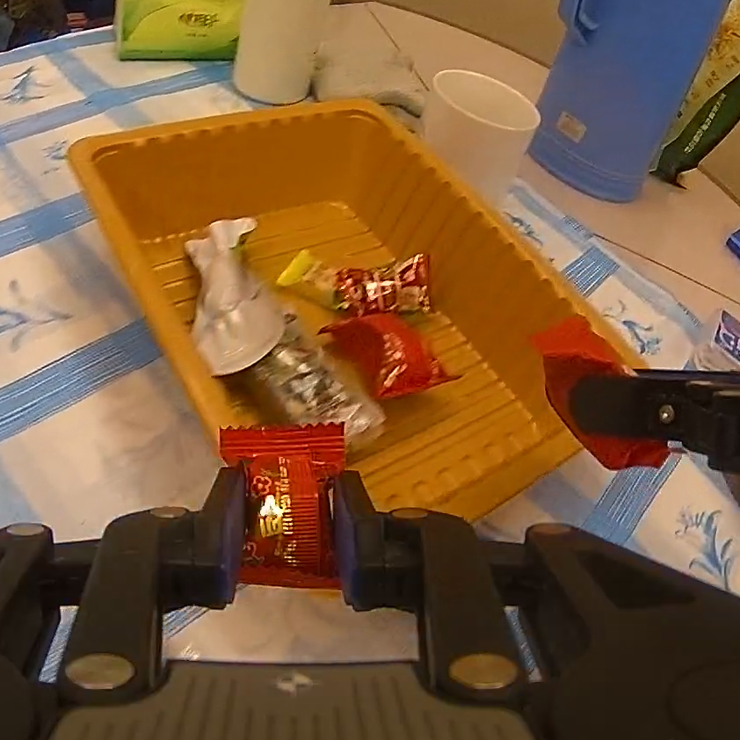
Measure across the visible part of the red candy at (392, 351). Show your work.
True size ≈ 3.6 cm
Edges: (363, 378), (415, 330)
Size in the image = √((415 − 363)² + (378 − 330)²) = 71 px
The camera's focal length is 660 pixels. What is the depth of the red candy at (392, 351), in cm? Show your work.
Depth = focal length × true size / size in the image = 660 × 3.6 / 71 = 33.5 cm
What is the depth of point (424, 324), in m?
0.385
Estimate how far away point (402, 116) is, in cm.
53.6
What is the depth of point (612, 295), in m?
0.447
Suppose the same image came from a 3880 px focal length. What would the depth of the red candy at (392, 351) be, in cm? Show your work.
Depth = focal length × true size / size in the image = 3880 × 3.6 / 71 = 196.7 cm
